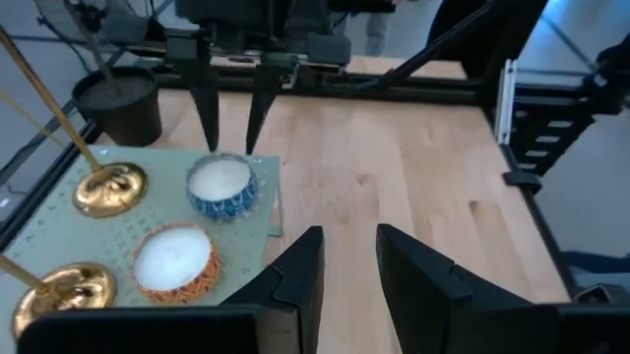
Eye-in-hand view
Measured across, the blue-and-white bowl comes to 6.1 cm.
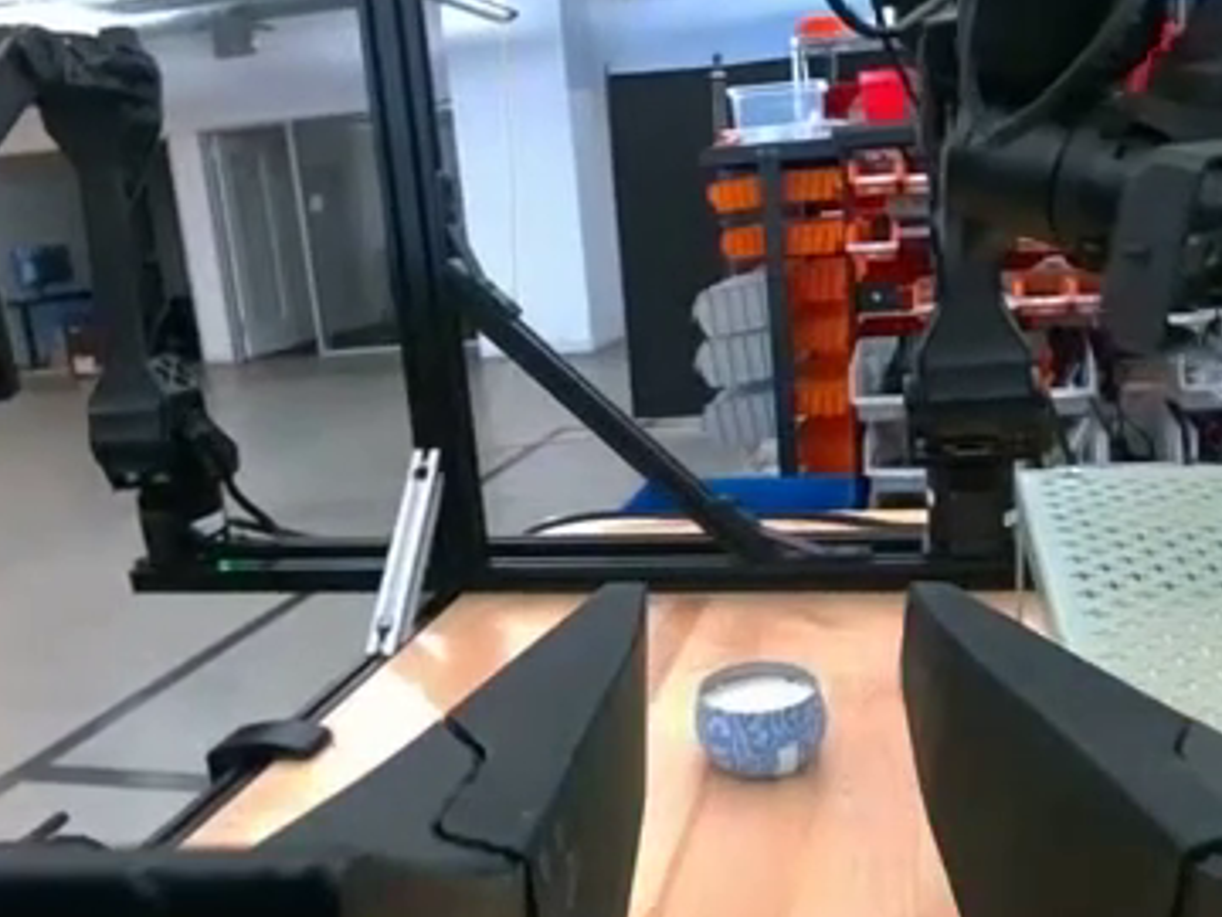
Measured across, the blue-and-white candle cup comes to 6.0 cm.
